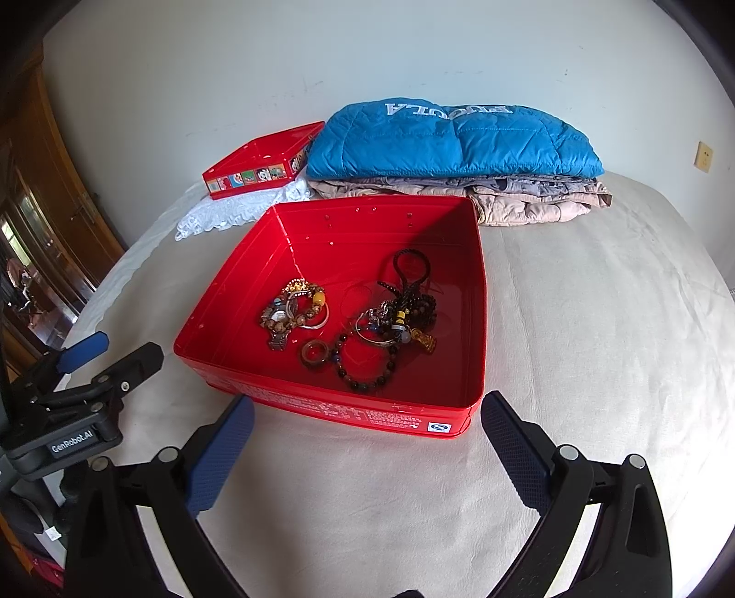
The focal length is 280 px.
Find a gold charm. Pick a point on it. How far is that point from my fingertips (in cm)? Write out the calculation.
Where the fingertips would meet: at (370, 391), depth ≈ 12.9 cm
Gold charm: at (427, 341), depth ≈ 24.2 cm
Forward = object depth - fingertip depth = 24.2 - 12.9 = 11.3 cm
Right of the fingertips ≈ 5.1 cm
Down from the fingertips ≈ -1.2 cm
Distance = √(forward² + right² + down²) = √(11.3² + 5.1² + (-1.2)²) = 12.5 cm
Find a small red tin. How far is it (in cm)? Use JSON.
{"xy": [271, 160], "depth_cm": 44.9}
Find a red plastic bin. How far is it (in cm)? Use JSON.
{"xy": [338, 244], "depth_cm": 36.4}
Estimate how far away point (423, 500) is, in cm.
16.5
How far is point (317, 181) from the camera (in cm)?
44.6
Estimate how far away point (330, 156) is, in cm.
38.8
